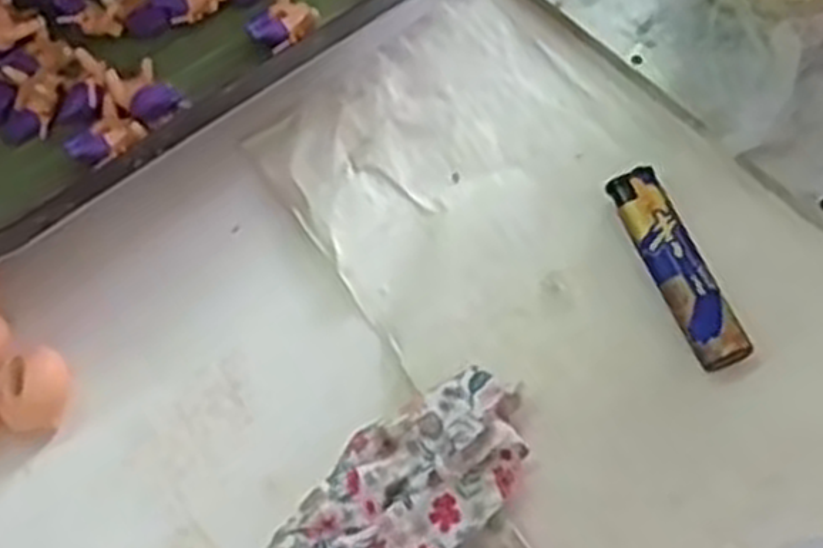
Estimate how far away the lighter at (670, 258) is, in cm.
42.2
